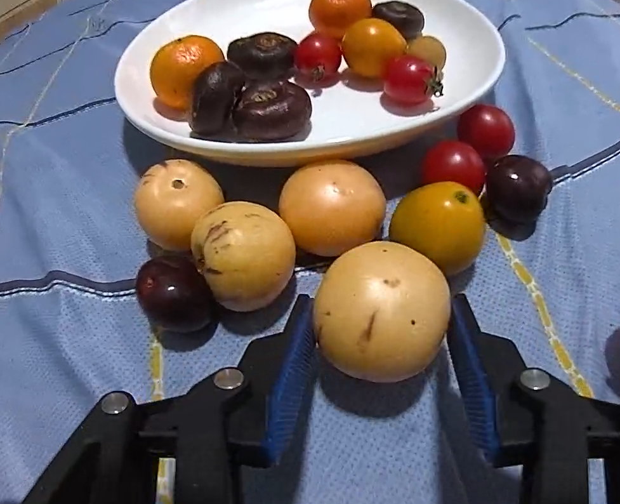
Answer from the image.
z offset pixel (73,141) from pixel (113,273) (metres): 0.063
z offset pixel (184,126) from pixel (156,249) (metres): 0.030
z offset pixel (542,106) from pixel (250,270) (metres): 0.080
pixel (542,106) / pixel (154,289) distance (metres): 0.248
